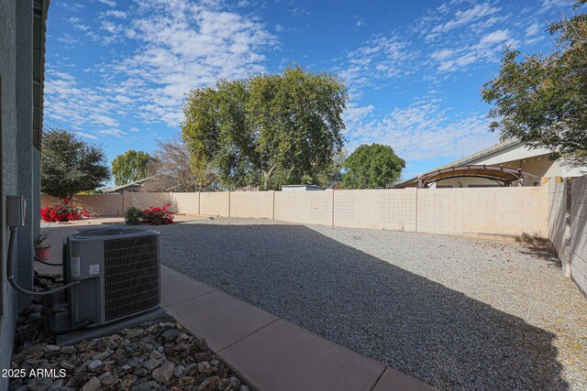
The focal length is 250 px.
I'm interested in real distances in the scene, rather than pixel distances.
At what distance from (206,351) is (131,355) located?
0.56 metres

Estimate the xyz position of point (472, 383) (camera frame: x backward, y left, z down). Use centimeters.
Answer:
(-186, -134, 141)

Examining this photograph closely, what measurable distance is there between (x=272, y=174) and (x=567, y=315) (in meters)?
16.9

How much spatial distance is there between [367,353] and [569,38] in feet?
18.4

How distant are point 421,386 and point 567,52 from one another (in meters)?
5.11

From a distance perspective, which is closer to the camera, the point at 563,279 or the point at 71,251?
the point at 71,251

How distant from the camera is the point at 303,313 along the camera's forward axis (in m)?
2.88

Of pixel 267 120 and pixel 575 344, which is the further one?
pixel 267 120

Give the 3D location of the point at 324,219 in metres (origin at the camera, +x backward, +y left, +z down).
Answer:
(-12.16, -1.50, 1.17)

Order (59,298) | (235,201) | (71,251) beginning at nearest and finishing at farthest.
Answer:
(71,251)
(59,298)
(235,201)

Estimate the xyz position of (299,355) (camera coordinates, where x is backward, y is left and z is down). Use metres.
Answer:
(-2.00, -0.05, 1.29)

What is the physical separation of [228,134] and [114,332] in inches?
697

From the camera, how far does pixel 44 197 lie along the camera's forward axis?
52.6 feet

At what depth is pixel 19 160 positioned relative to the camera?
2.52m

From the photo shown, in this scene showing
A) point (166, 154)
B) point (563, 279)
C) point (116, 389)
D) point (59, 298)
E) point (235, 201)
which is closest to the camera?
point (116, 389)

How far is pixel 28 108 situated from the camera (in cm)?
261

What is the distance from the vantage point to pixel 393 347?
2.27 metres

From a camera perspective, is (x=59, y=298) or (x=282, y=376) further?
(x=59, y=298)

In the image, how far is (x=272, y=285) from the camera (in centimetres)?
381

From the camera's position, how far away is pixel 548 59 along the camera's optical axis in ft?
14.1

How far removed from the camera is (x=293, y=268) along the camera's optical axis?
15.5 ft

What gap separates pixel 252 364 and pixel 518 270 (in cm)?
553

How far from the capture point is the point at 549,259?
5.58 m
